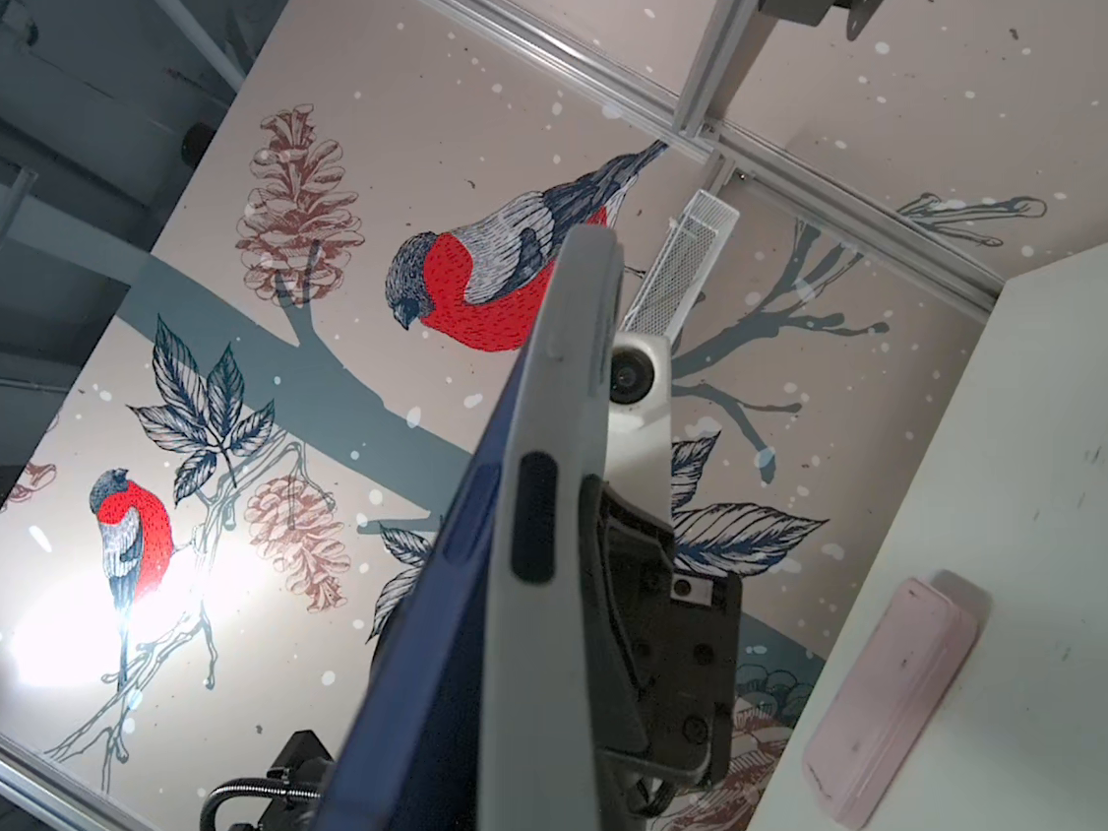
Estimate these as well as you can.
the phone case @ column 923, row 638 end-to-end length - 0.201 m
the phone case @ column 923, row 638 depth (from camera) - 0.558 m
